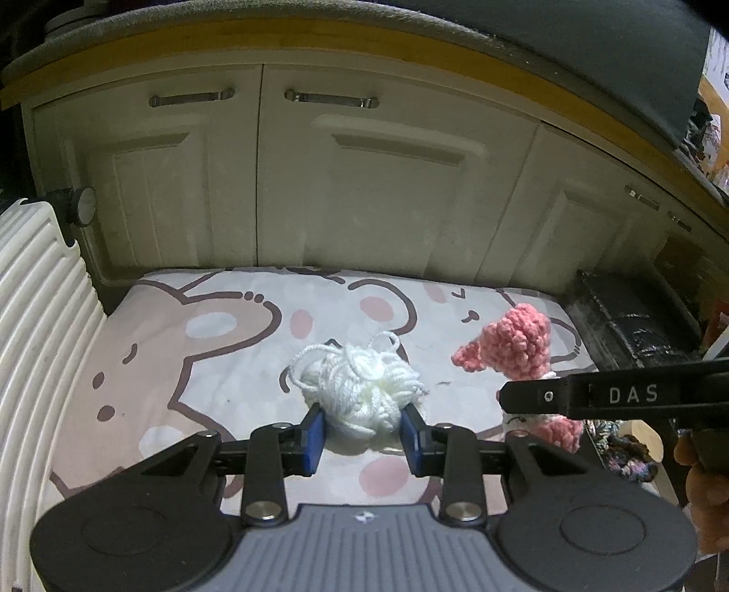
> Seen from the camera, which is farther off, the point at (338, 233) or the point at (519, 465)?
point at (338, 233)
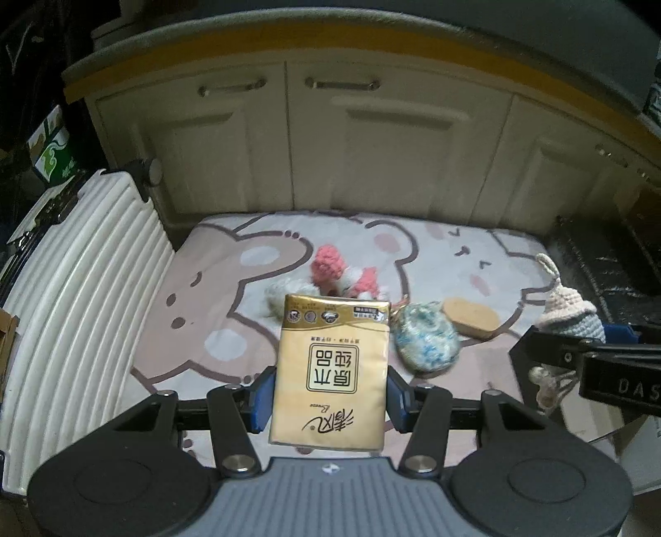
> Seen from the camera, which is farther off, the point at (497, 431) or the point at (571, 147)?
point at (571, 147)
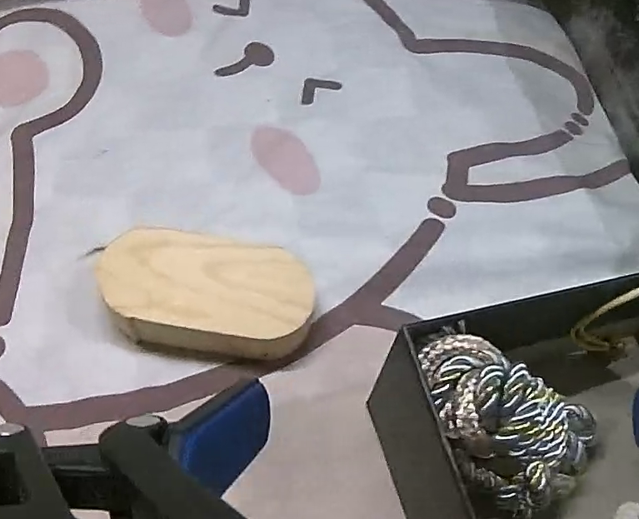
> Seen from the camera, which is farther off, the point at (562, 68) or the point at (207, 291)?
point at (562, 68)
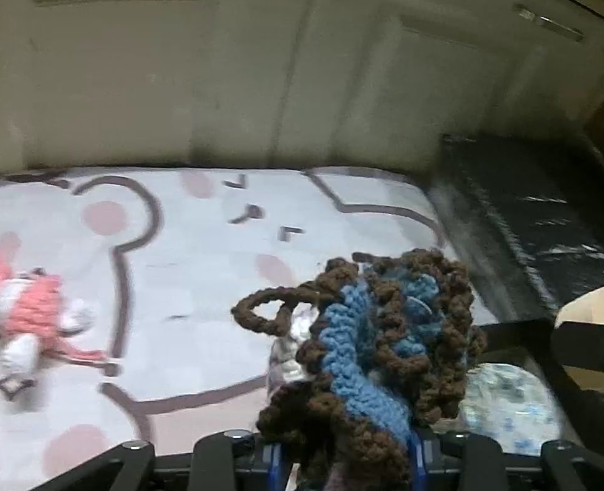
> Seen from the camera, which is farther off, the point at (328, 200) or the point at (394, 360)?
point at (328, 200)
